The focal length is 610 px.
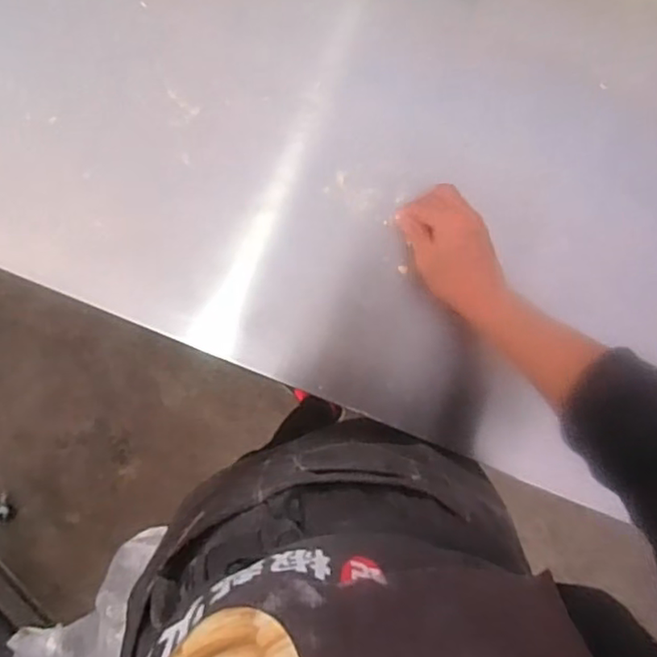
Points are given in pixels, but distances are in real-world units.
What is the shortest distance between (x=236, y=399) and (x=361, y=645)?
1238mm

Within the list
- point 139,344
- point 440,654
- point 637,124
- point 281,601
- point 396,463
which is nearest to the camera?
point 440,654

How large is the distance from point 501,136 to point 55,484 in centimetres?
130.8

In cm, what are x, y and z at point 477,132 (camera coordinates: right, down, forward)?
(19.6, -25.8, 75.4)

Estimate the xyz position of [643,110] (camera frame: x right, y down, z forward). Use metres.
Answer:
(0.377, -0.261, 0.670)

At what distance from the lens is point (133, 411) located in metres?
1.516

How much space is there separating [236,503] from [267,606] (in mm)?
178

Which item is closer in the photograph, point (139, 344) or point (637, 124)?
point (637, 124)

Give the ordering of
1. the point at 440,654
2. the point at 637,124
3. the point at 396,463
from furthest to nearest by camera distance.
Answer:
the point at 637,124
the point at 396,463
the point at 440,654

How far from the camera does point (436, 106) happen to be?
76.9cm

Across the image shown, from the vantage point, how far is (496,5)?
698 millimetres

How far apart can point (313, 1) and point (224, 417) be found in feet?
3.403

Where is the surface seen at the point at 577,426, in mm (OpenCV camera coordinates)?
(196, 74, 476)

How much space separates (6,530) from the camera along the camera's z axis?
1471 mm

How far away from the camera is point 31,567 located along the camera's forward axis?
147.4 cm

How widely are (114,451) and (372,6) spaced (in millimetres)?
1184

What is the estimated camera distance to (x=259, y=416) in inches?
60.78

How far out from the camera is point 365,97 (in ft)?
2.723

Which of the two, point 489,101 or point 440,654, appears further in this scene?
point 489,101

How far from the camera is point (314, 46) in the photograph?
2.664ft

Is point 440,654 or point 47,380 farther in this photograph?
point 47,380

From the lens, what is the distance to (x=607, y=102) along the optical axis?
675 millimetres

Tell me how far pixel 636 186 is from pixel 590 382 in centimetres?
34.3
